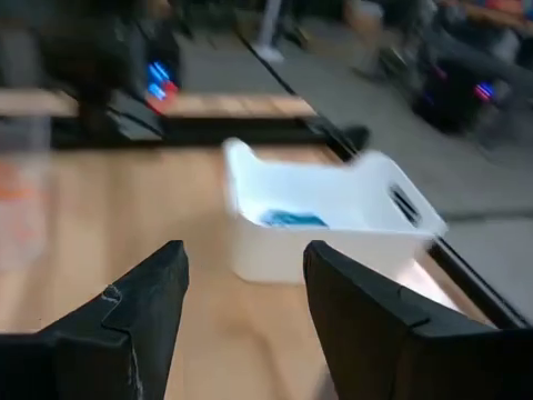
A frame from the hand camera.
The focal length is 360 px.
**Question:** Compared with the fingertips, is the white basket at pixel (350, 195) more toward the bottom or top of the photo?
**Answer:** The white basket at pixel (350, 195) is nearer the top of the photo than the fingertips.

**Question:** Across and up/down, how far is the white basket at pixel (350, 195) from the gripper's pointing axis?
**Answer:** The sideways and vertical offset from the gripper's axis to the white basket at pixel (350, 195) is 151 mm to the right and 97 mm down.

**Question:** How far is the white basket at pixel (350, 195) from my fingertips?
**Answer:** Around 367 mm to the white basket at pixel (350, 195).

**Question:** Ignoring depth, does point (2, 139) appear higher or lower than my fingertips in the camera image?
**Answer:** In the camera image, point (2, 139) appears higher than the fingertips.

